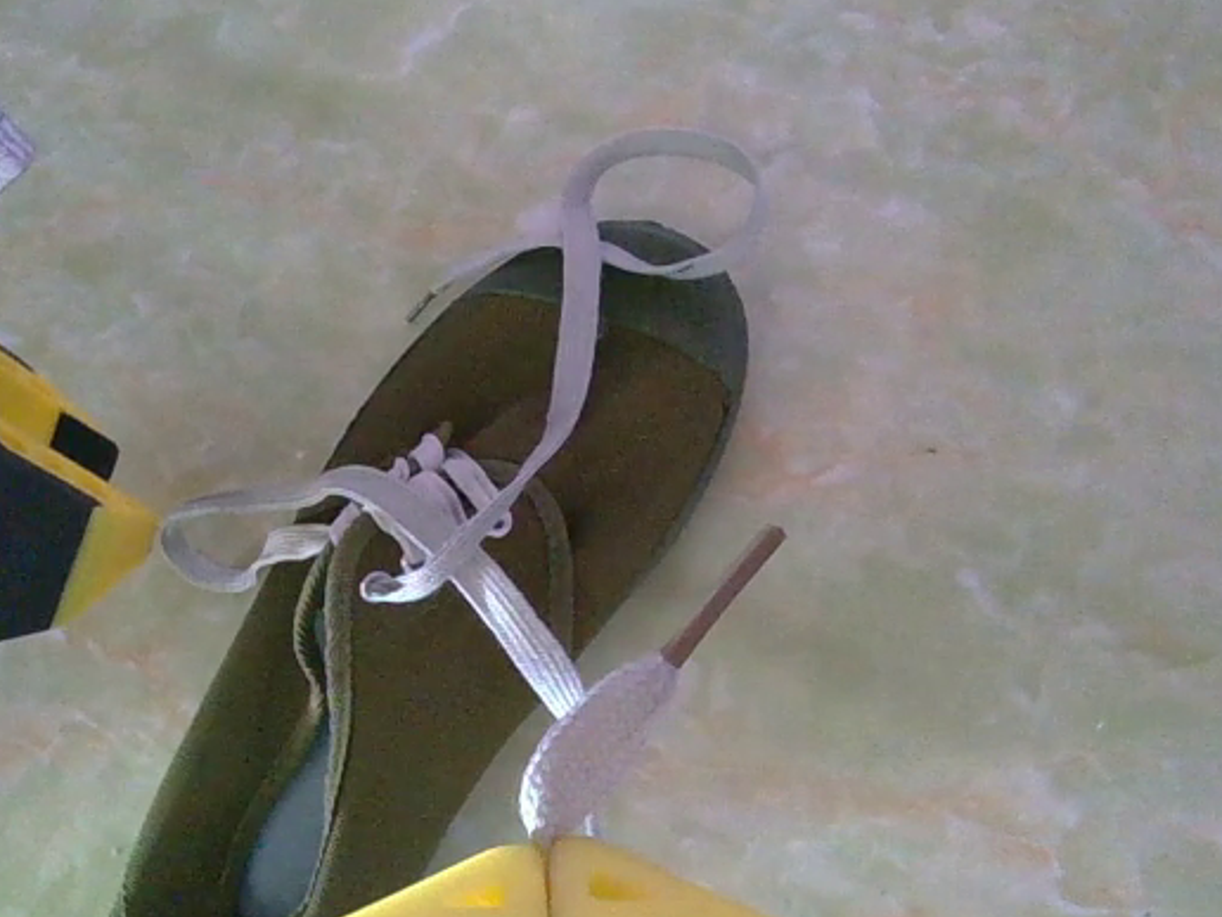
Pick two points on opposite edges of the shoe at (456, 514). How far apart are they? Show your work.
Real size ≈ 29.0 cm
Edges: (117, 899), (757, 175)
Apparent size = √((757 − 117)² + (899 − 175)²) = 966 px
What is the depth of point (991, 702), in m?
0.25
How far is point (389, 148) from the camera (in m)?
0.35
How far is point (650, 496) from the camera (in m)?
0.25
